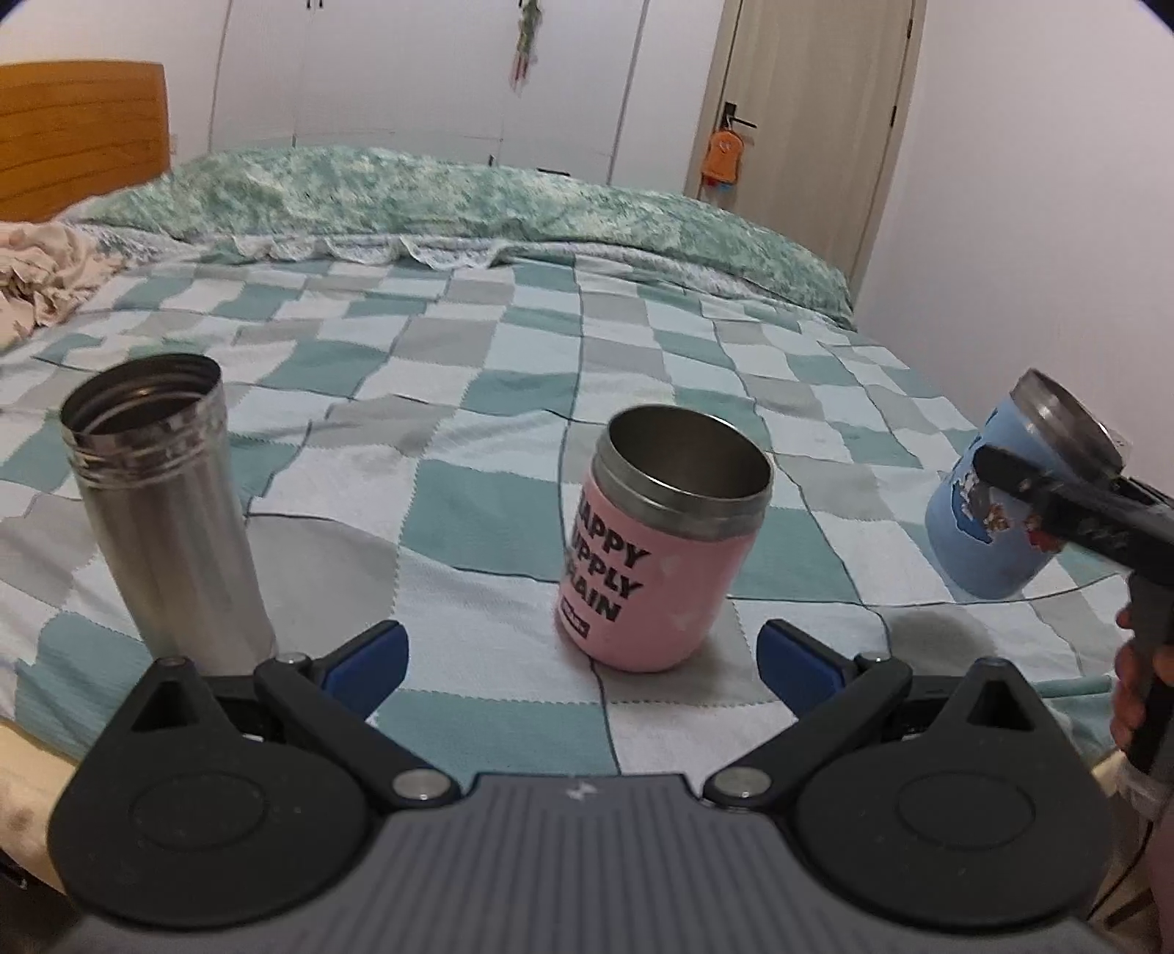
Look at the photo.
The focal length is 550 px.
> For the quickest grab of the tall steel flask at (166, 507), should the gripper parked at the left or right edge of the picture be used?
Left
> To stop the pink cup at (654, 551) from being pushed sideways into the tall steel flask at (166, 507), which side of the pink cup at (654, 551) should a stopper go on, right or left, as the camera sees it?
Left
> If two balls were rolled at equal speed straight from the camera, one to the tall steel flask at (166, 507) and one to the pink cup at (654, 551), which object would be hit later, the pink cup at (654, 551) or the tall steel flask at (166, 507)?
The pink cup
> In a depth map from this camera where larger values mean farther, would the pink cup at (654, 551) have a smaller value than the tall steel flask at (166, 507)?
No
